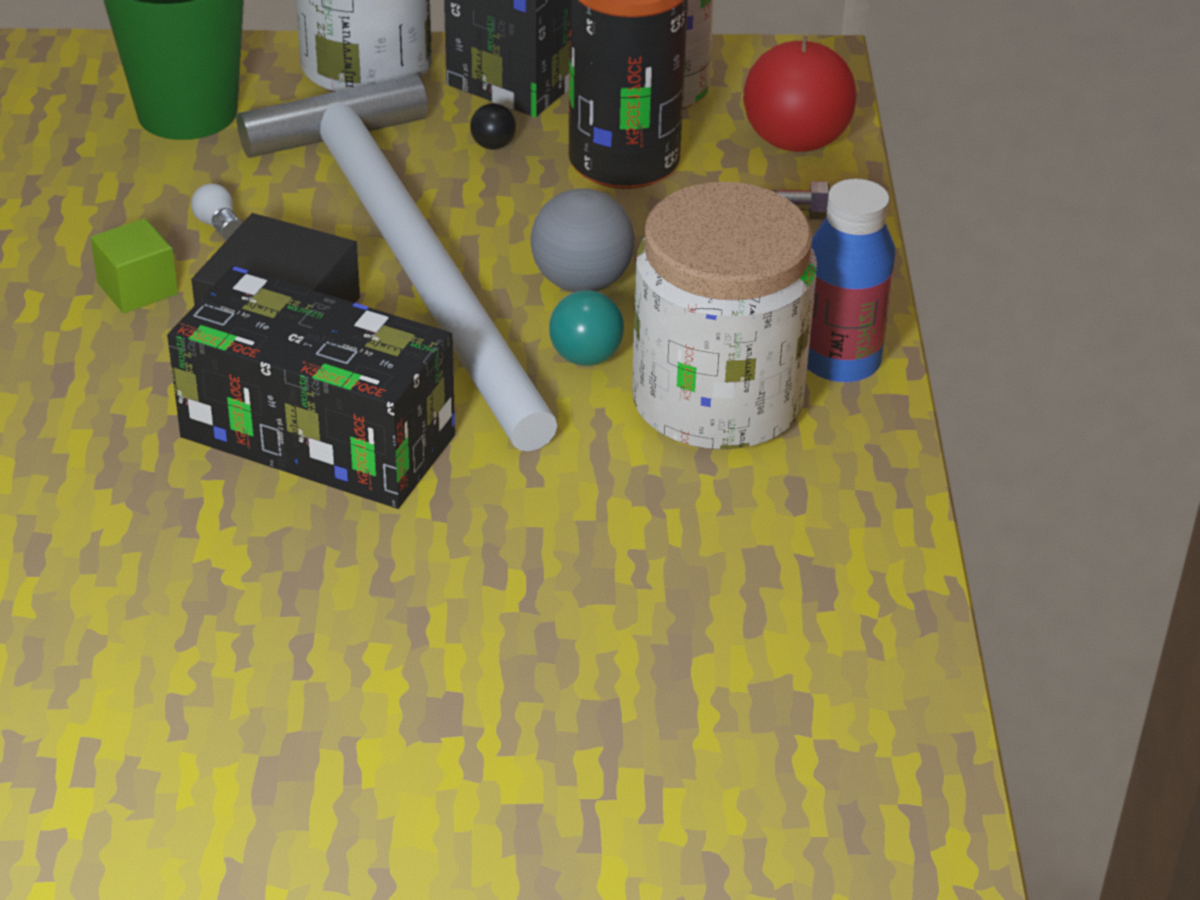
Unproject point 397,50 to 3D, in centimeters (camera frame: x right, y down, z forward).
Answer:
(-12.2, -24.0, 142.2)

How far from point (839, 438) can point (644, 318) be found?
0.404 feet

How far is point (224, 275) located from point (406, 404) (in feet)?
0.428

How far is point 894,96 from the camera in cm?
310.7

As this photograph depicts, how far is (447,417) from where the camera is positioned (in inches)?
46.83

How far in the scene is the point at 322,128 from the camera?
1386 millimetres

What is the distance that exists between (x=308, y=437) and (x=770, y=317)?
9.18 inches

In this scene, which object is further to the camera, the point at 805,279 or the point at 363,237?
the point at 363,237

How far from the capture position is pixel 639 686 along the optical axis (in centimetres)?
108.0

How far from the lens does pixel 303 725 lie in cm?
105.8

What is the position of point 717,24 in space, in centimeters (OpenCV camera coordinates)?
(16.1, -58.1, 323.4)

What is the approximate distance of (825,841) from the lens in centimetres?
101.4

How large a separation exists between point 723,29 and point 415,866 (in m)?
2.361

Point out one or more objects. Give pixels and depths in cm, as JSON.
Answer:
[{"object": "block", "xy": [134, 265], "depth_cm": 126.3}, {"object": "ball", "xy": [582, 240], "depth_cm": 126.0}]

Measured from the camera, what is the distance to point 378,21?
4.602ft

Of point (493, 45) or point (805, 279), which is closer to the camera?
point (805, 279)

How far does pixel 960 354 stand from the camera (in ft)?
8.870
